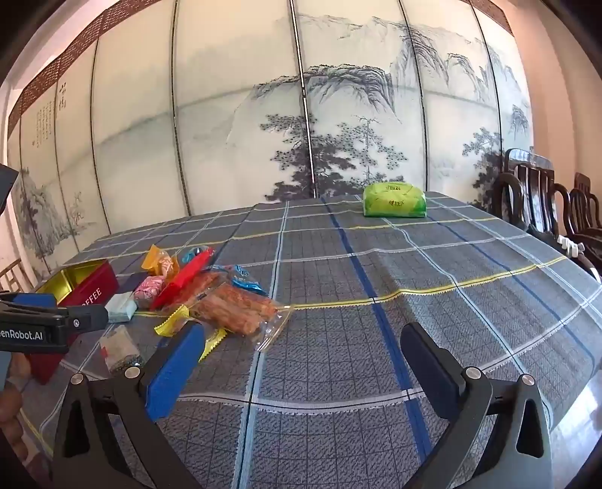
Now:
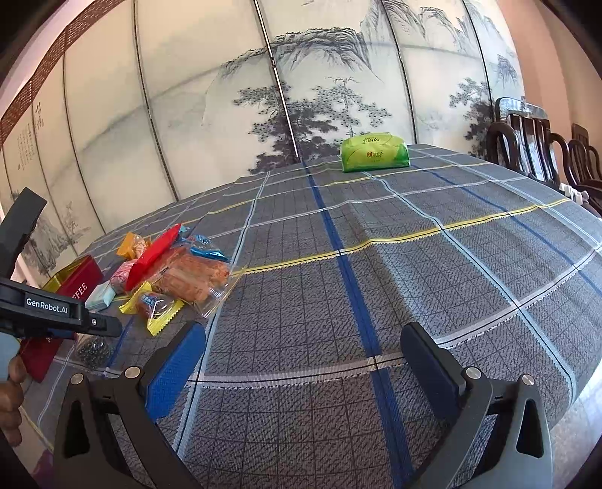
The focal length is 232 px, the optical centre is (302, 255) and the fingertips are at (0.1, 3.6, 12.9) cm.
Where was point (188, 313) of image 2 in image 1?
[231, 342]
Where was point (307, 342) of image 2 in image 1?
[354, 377]
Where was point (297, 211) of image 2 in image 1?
[326, 252]
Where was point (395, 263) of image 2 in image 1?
[420, 313]
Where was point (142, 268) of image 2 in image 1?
[175, 289]
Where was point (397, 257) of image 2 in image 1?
[421, 308]
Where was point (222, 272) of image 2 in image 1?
[271, 309]
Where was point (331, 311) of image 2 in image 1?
[371, 352]
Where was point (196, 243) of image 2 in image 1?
[235, 274]
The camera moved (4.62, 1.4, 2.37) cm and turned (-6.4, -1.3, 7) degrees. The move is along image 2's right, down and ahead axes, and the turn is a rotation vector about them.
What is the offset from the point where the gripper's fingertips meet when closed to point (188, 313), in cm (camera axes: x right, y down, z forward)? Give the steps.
Match in image 1: (231, 342)
Lens distortion: too large to triangulate
Depth ≈ 17.5 cm
Right of the camera ≈ -9.6 cm
Down from the camera ≈ 4.9 cm
From the fingertips = (right, down, depth) − fingertips = (-9.6, 4.9, 17.5) − (0.1, 3.6, 12.9) = (-9.7, 1.3, 4.6) cm
If I closed now, would that point be between the fingertips? no
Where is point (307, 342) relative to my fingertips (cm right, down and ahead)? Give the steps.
Match in image 1: (354, 377)
Lens distortion: too large to triangulate
Depth ≈ 13.0 cm
Right of the camera ≈ 0.3 cm
Down from the camera ≈ 5.1 cm
From the fingertips = (right, down, depth) − fingertips = (0.3, 5.1, 13.0) − (0.1, 3.6, 12.9) = (0.2, 1.5, 0.1) cm
If I closed now, would that point be between the fingertips? maybe
